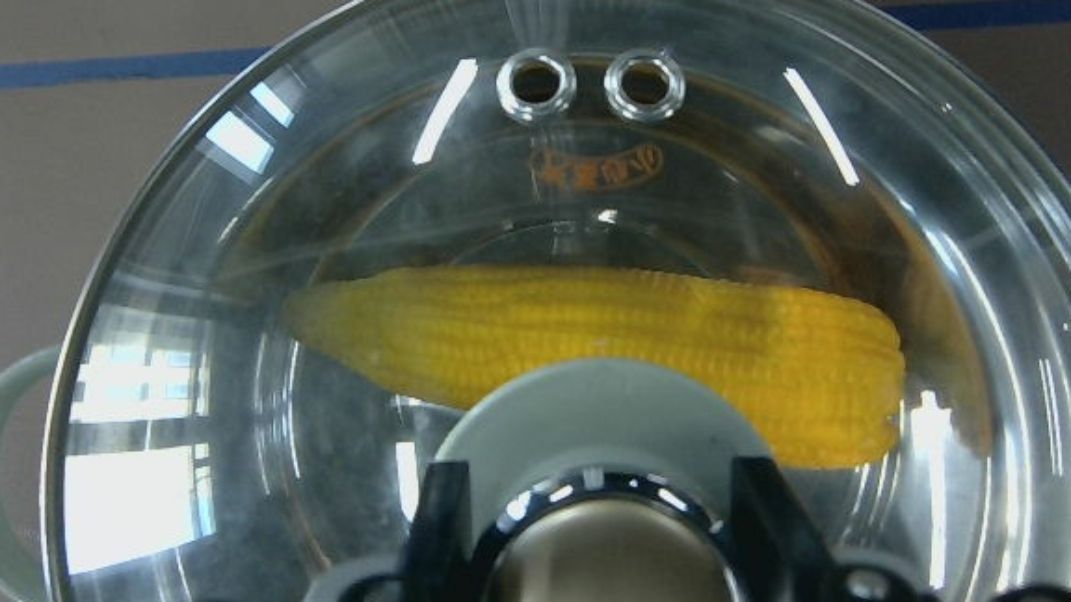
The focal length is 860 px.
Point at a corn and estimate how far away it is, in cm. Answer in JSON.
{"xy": [642, 329], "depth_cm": 23.5}
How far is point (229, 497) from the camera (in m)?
0.226
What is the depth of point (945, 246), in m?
0.207
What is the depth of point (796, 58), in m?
0.204
